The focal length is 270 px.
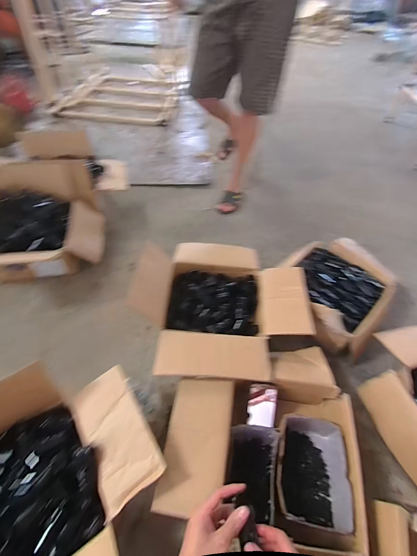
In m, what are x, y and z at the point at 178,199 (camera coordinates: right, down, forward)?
(-0.159, -0.416, 1.444)

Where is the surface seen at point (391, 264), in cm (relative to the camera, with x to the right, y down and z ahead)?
(95.1, -7.1, 141.8)

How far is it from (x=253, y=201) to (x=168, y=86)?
1631 millimetres

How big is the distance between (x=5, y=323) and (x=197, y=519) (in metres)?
0.883

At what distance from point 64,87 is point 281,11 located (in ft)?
6.588

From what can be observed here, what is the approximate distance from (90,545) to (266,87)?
144.3 centimetres

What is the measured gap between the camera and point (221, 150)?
65.87 inches

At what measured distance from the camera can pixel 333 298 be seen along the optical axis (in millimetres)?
949

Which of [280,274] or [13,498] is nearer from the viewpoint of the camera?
[13,498]

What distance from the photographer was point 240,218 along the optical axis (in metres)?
1.352

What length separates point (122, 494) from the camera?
546 mm

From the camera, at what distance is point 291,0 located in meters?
0.917

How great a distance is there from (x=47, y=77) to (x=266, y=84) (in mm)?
1814

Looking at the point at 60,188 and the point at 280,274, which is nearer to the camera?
the point at 280,274

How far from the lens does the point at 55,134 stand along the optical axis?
1.310 m

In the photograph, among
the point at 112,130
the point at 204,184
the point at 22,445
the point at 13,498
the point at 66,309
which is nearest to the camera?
the point at 13,498

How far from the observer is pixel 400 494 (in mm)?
675

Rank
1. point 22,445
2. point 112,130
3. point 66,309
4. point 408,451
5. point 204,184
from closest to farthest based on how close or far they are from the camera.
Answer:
1. point 22,445
2. point 408,451
3. point 66,309
4. point 204,184
5. point 112,130

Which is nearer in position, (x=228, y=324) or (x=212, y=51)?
(x=228, y=324)

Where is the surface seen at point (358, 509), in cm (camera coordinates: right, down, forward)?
(31.4, 48.5, 57.2)

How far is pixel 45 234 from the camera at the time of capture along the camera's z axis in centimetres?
98.5

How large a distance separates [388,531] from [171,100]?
108.72 inches

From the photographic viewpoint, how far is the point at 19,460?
0.569 m
